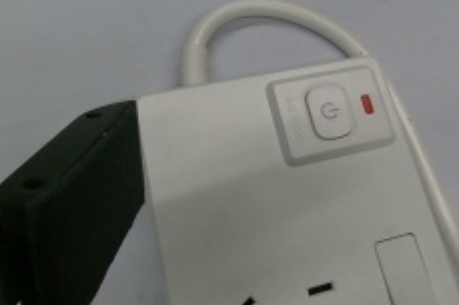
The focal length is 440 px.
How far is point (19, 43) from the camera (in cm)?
16.2
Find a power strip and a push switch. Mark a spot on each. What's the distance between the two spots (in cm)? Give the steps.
Power strip: pixel (309, 277), depth ≈ 12.7 cm
Push switch: pixel (331, 115), depth ≈ 14.2 cm
Gap in the image plane ≈ 4.8 cm
Depth gap = 14.2 - 12.7 = 1.5 cm
Straight-line distance = √(gap in the image plane² + depth gap²) = √(4.8² + 1.5²) = 5.0 cm
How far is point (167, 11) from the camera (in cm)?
17.5
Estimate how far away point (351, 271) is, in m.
0.129
